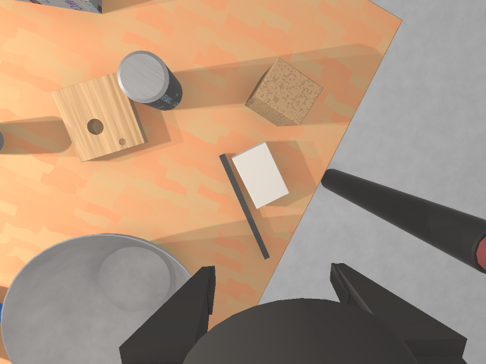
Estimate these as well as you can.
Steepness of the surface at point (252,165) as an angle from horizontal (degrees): 0
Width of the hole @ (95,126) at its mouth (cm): 2.2
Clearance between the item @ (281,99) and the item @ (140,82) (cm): 9.3
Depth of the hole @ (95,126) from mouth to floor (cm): 1.9
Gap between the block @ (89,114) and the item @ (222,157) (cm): 10.9
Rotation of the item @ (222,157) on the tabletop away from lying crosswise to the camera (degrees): 67
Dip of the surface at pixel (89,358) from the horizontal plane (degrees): 62
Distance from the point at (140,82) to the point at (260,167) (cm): 20.8
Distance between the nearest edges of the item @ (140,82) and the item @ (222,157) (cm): 9.6
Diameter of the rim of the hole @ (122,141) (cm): 1.0
